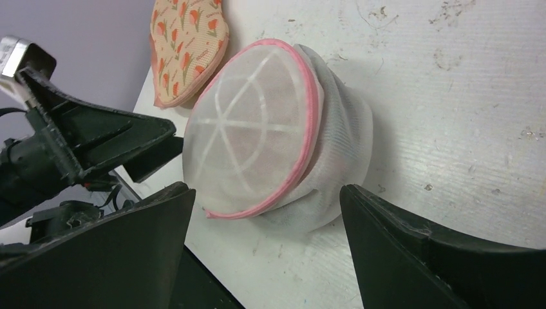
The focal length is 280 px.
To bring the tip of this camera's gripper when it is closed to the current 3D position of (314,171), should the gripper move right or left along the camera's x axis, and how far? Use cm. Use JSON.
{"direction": "right", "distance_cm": 3.5}

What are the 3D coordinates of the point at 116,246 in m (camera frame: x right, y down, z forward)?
(-0.043, 0.026, 0.077)

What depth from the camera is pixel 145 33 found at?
2.120 feet

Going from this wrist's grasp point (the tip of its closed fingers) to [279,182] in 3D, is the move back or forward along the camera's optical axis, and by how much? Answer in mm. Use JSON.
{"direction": "forward", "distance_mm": 59}

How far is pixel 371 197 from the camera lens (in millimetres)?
116

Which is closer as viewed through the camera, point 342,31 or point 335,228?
point 335,228

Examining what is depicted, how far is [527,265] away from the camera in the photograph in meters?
0.044

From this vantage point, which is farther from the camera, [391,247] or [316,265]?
[316,265]

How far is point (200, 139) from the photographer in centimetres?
26.1

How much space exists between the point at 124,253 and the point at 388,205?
9.2 centimetres

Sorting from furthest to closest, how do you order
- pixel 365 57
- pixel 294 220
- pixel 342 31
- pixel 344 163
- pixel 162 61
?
pixel 162 61, pixel 342 31, pixel 365 57, pixel 294 220, pixel 344 163

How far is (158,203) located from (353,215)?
0.084 metres

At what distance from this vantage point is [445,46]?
0.241m

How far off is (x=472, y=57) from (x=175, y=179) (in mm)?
420

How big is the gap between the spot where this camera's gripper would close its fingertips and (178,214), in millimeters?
46

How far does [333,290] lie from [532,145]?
0.190 metres

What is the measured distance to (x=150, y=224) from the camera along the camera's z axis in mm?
99

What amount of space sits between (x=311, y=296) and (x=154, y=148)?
233mm

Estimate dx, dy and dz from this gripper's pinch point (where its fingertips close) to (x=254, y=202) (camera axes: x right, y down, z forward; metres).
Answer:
(-0.010, 0.020, 0.073)

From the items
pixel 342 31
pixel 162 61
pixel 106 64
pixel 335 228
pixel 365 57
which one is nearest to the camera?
pixel 335 228

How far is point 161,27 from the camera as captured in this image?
0.515 meters

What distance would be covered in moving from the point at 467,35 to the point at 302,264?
253 mm

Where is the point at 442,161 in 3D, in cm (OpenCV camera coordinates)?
(13.7, 0.6, 22.2)

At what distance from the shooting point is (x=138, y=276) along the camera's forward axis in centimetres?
9.1

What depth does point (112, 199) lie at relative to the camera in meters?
0.553

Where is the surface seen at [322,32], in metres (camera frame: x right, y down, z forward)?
(0.062, -0.146, 0.334)

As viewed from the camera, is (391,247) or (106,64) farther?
(106,64)
